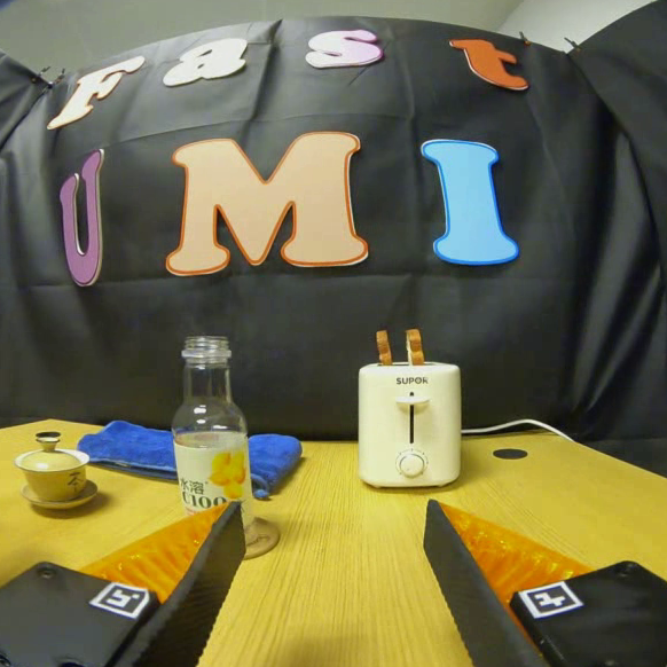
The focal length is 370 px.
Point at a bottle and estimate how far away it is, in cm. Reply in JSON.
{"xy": [210, 429], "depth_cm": 27.8}
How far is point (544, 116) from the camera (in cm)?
62.4
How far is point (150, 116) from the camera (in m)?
0.644
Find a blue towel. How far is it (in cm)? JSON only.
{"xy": [128, 446], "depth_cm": 47.1}
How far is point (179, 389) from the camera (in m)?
0.708
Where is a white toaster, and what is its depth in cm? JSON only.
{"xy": [409, 431], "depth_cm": 43.1}
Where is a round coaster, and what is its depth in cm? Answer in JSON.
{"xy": [261, 534], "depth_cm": 31.5}
